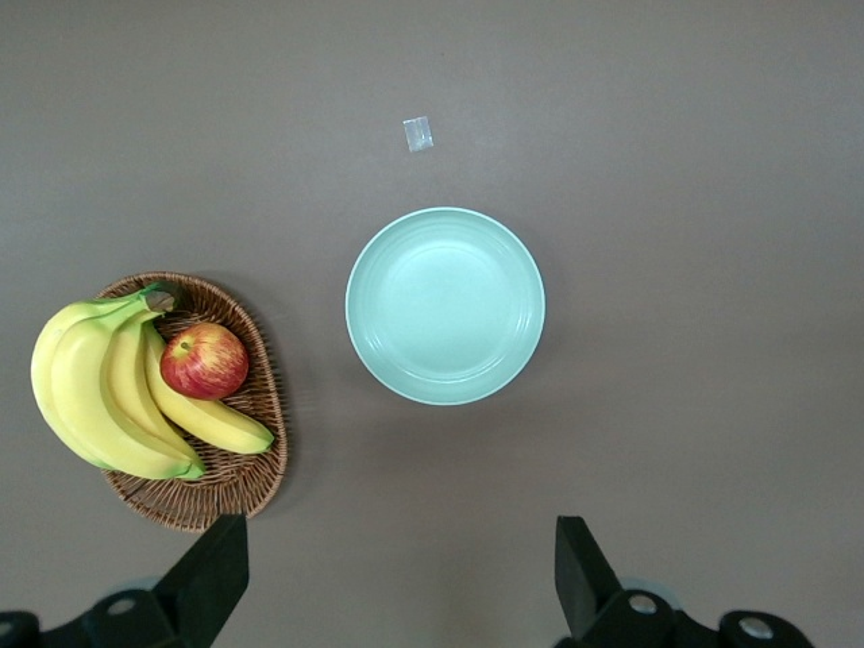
[INFO] forward distance from the jaw tips along the tool axis to the mint-green plate located at x=446, y=303: 37.6cm
[INFO] the mint-green plate located at x=446, y=303 left/right from fingers: 2.0cm right
[INFO] the small pale scrap located at x=419, y=134 offset from the jaw tips along pointing direction: 36.5cm
